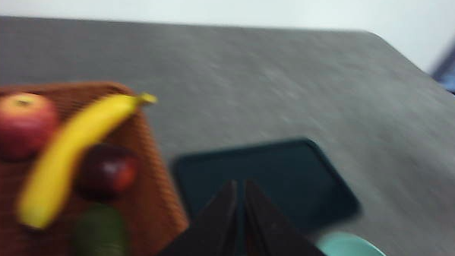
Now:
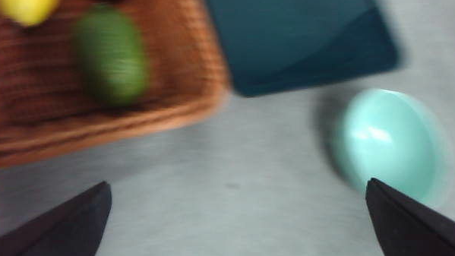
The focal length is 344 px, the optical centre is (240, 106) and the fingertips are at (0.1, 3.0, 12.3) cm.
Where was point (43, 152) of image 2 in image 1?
out of view
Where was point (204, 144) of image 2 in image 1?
out of view
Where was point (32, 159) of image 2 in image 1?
out of view
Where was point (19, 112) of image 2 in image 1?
out of view
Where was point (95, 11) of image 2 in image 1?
[92, 209]
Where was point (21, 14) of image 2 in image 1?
[34, 220]
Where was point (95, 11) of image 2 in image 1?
[92, 208]
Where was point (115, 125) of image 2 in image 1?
out of view
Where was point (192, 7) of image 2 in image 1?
[169, 192]
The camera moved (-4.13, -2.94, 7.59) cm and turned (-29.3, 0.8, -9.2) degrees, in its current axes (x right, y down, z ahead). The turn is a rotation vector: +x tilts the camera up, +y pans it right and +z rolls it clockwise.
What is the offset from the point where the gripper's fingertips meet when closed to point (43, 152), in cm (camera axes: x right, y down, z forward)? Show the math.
In image 1: out of view, so can't triangulate
Estimated depth: about 21.9 cm
Right of the camera = (x - centre x) * depth / focal length = (43 - 240) * 21.9 / 344 = -12.5 cm
Down from the camera = (y - centre y) * depth / focal length = (152 - 106) * 21.9 / 344 = 2.9 cm
From the fingertips = (right, down, depth) - fingertips = (-12.5, 2.9, 21.9) - (0.1, 3.0, 12.3) = (-12.6, -0.1, 9.6) cm
Is that point where the fingertips would close? no
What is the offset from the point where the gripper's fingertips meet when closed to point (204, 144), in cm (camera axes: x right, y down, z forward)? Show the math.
In image 1: out of view, so can't triangulate
Estimated depth: about 32.6 cm
Right of the camera = (x - centre x) * depth / focal length = (204 - 240) * 32.6 / 344 = -3.4 cm
Down from the camera = (y - centre y) * depth / focal length = (144 - 106) * 32.6 / 344 = 3.6 cm
From the fingertips = (right, down, depth) - fingertips = (-3.4, 3.6, 32.6) - (0.1, 3.0, 12.3) = (-3.5, 0.6, 20.3) cm
Is that point where the fingertips would close? no
